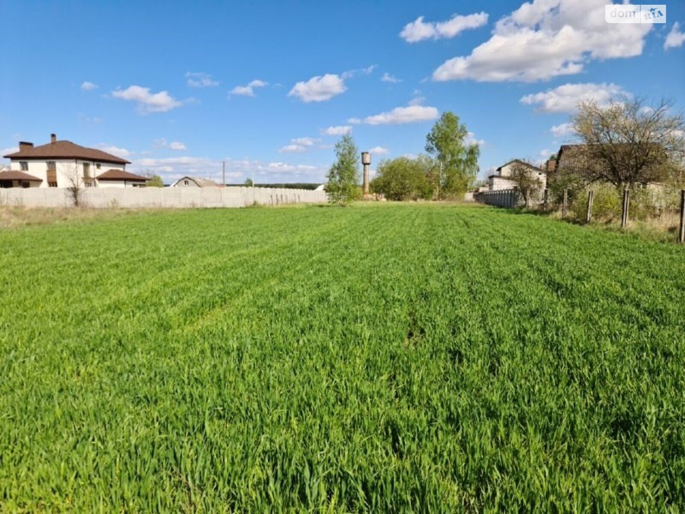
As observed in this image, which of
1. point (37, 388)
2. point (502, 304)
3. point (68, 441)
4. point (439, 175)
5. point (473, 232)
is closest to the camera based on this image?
point (68, 441)

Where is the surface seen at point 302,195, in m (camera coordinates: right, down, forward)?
(-6.77, -10.57, 69.19)

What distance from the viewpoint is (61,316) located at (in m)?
5.56

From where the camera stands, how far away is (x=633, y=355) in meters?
3.88

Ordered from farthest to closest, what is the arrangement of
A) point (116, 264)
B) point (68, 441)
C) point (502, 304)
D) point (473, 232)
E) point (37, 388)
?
point (473, 232), point (116, 264), point (502, 304), point (37, 388), point (68, 441)

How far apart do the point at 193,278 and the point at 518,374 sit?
6.62m

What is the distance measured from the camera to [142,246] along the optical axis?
13.3 m

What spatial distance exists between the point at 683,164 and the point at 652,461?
3078 centimetres

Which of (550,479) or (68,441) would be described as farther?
(68,441)

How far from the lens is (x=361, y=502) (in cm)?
204

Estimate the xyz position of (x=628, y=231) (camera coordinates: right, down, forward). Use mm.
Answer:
(11392, -1033, 16141)

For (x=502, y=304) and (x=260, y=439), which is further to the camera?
(x=502, y=304)

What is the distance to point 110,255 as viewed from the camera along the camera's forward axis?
447 inches

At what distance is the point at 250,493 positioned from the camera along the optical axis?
6.88 feet

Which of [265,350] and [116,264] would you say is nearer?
[265,350]

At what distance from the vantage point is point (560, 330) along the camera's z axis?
184 inches

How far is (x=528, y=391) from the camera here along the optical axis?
10.3 feet

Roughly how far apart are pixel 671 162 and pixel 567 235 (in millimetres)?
16719

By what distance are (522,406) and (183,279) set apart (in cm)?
691

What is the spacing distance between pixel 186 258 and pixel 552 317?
29.2 feet

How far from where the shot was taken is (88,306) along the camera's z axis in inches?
238

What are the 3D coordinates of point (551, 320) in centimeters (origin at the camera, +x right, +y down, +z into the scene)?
(260, 79, 504)

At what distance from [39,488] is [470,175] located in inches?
3133
